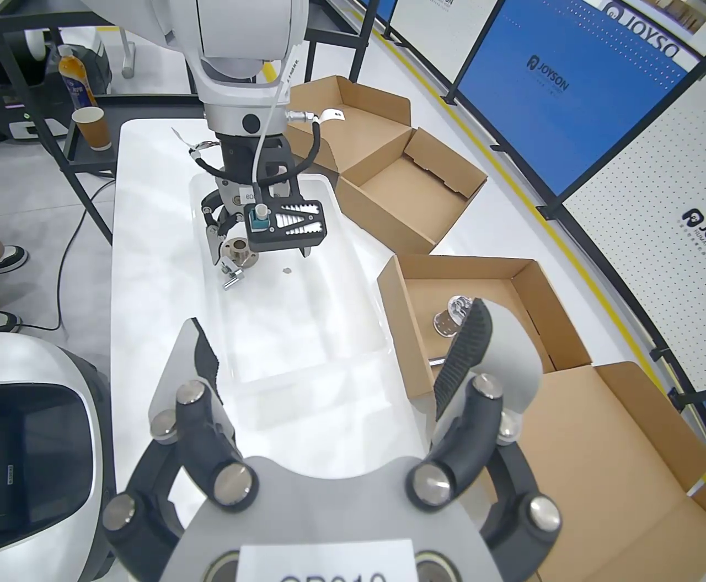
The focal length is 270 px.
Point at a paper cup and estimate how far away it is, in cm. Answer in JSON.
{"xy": [90, 127], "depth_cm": 65.2}
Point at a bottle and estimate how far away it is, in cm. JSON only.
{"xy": [74, 77], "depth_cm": 64.4}
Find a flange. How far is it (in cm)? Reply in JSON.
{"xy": [239, 247], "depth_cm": 40.7}
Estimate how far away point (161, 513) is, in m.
0.065
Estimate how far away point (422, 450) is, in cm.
33.5
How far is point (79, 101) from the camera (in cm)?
69.2
